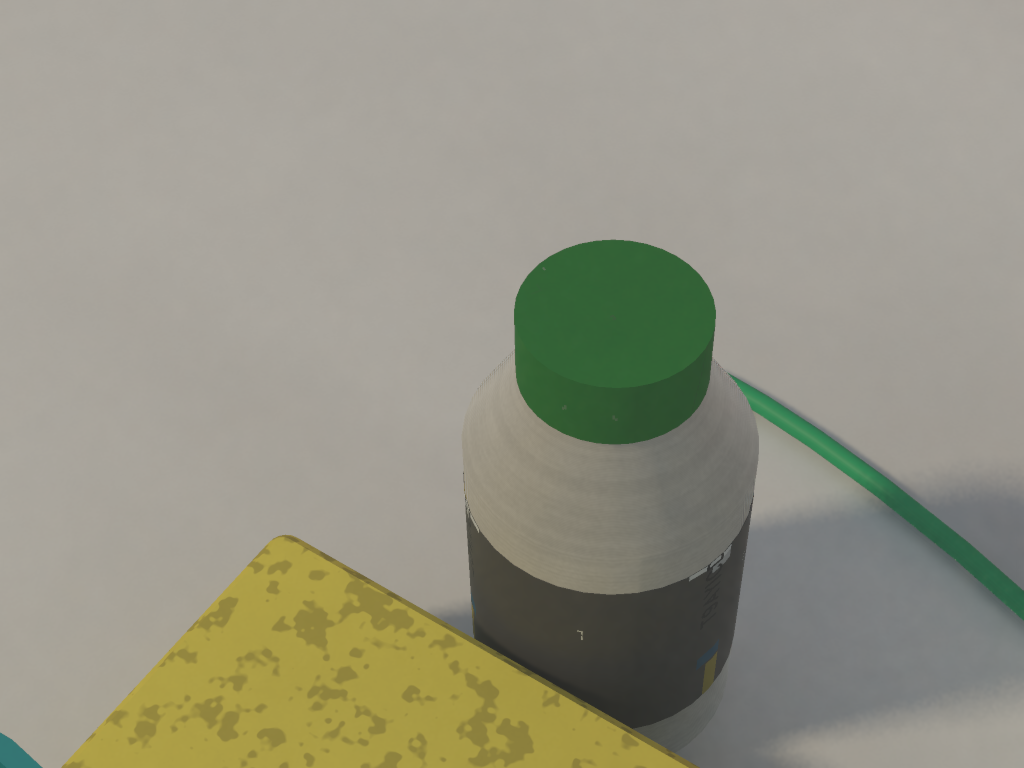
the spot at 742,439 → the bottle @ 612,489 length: 2.5cm.
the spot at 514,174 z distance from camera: 42.6cm.
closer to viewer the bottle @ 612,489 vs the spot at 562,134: The bottle @ 612,489.
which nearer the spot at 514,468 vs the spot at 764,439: The spot at 514,468.
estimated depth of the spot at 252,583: 30.7cm.
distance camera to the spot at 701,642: 30.0cm.
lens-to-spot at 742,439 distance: 28.0cm.
